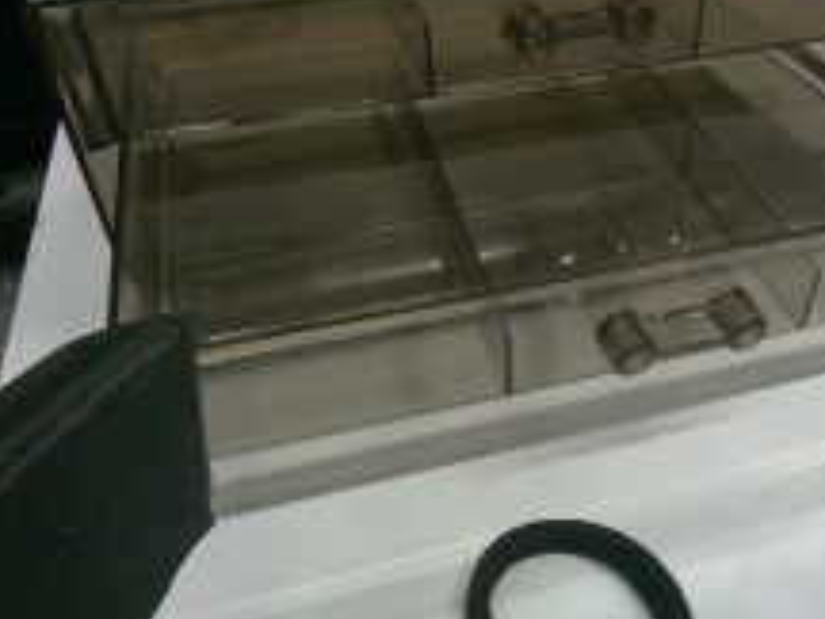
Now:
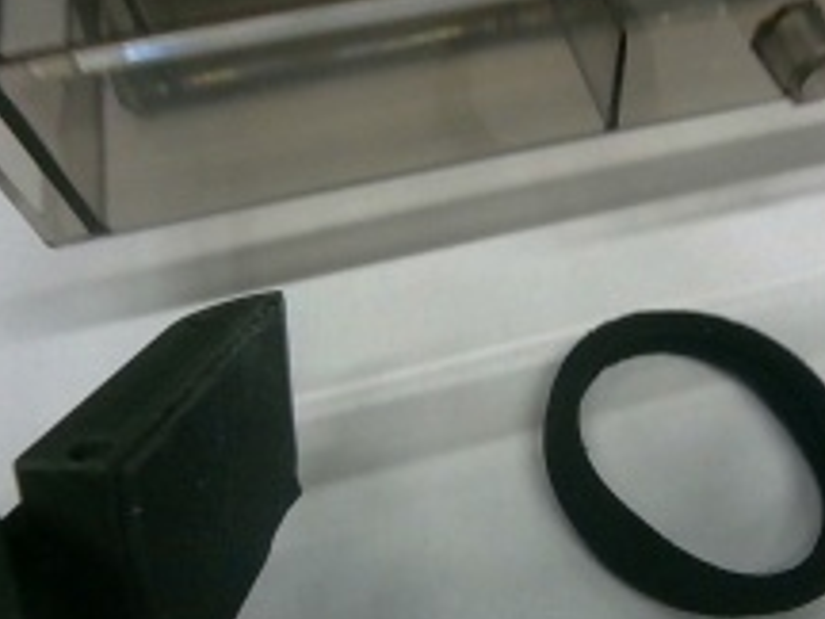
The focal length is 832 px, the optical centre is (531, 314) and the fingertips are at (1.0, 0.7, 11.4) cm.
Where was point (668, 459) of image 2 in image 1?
out of view
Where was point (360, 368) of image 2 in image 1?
[331, 568]
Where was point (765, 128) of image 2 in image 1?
[635, 384]
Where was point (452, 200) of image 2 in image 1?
[406, 440]
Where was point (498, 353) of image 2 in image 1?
[433, 555]
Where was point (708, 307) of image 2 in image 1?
[590, 517]
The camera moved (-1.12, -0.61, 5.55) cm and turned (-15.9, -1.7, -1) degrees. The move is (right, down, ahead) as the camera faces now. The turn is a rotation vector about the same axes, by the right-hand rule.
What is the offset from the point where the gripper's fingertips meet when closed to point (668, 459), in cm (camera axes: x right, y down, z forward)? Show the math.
Match in image 1: out of view, so can't triangulate
Depth ≈ 12.8 cm
Right of the camera = (x − centre x) × depth ÷ focal length = (668 − 531) × 12.8 ÷ 832 = 2.1 cm
Down from the camera = (y − centre y) × depth ÷ focal length = (459 − 314) × 12.8 ÷ 832 = 2.2 cm
Offset = (right, down, depth) − fingertips = (2.1, 2.2, 12.8) − (1.0, 0.7, 11.4) = (1.1, 1.5, 1.4) cm
Between the fingers? no
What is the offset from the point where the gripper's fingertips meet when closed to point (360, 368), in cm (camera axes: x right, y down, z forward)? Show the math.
Match in image 1: (331, 568)
Lens distortion: small
With the camera's turn undone = (331, 568) rotated by (15.9, 1.7, 1) degrees = (363, 326)
Parallax in y = 326 − 368 = -42 px
Pixels from centre = 326 − 314 = 12 px
Depth = (focal length × move down − pixels from centre × move ahead) ÷ parallax = (832 × (-0.61) − 12 × 5.55) ÷ (-42) = (-507.52 − 66.6) ÷ (-42) = -574.12 ÷ (-42) = 13.7 cm
Right of the camera = (x − centre x) × depth ÷ focal length = (360 − 531) × 13.7 ÷ 832 = -2.8 cm
Down from the camera = (y − centre y) × depth ÷ focal length = (368 − 314) × 13.7 ÷ 832 = 0.9 cm
Offset = (right, down, depth) − fingertips = (-2.8, 0.9, 13.7) − (1.0, 0.7, 11.4) = (-3.8, 0.2, 2.3) cm
Between the fingers? no
